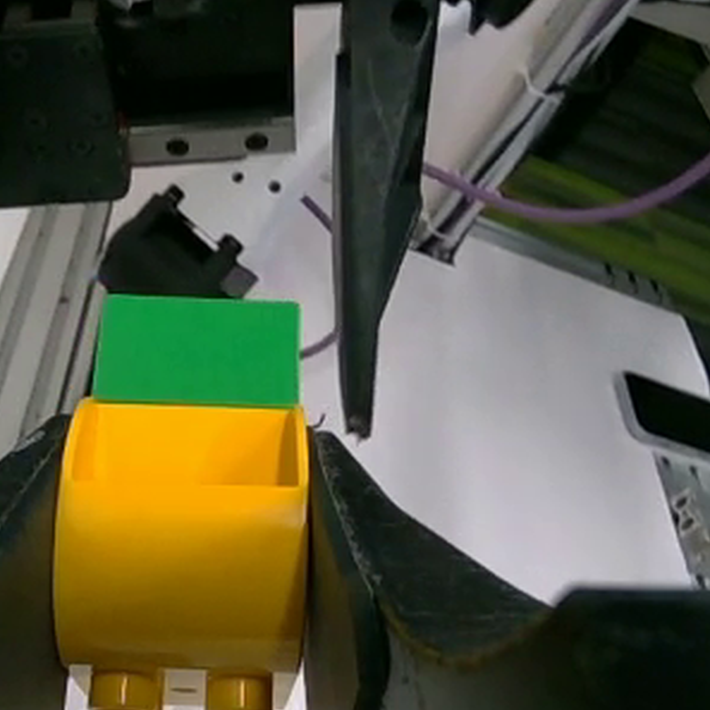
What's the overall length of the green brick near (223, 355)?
Estimated 1.2 inches.
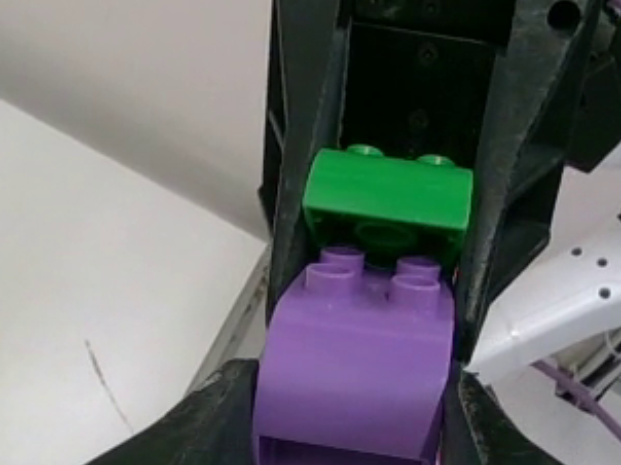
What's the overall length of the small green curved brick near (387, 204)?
Estimated 1.2 inches.
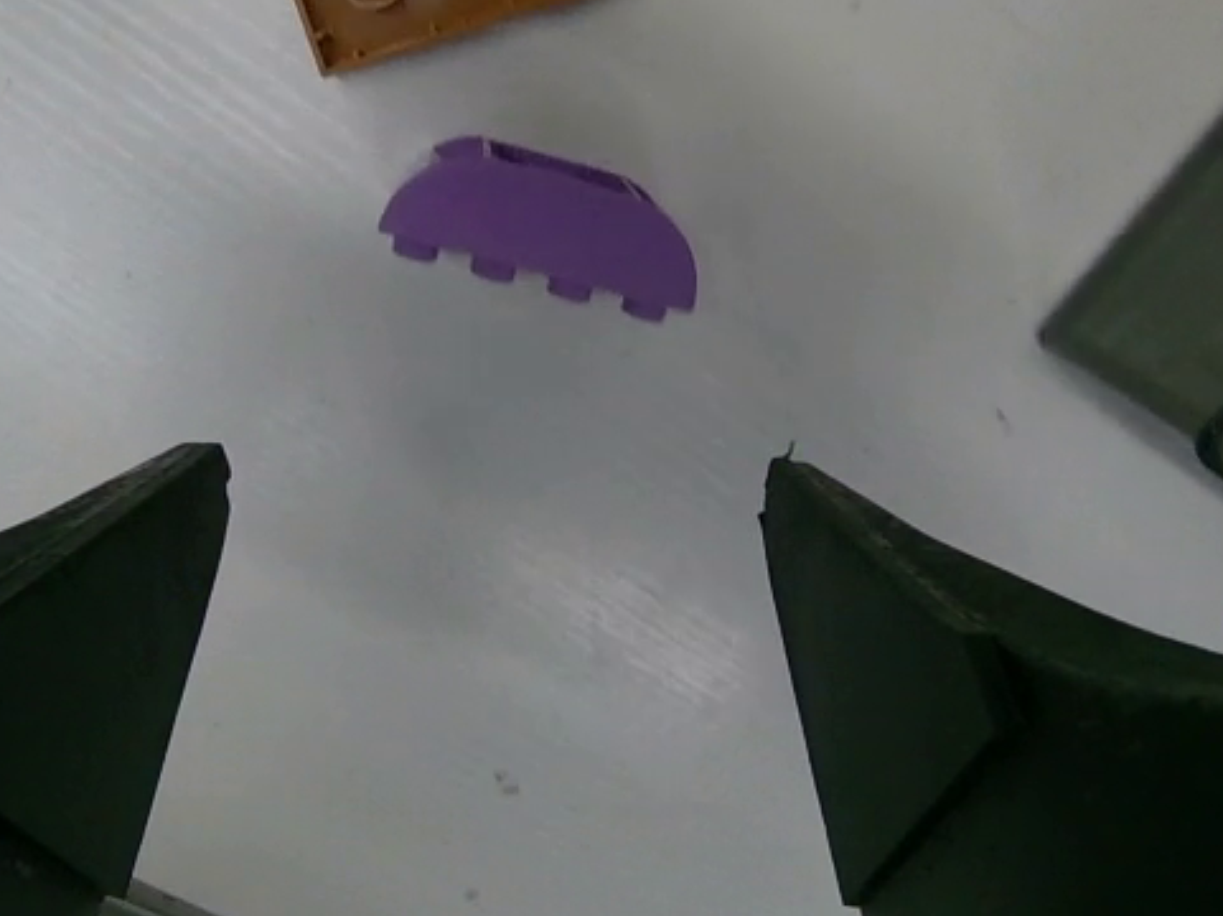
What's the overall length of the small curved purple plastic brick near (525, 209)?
Estimated 2.3 inches.
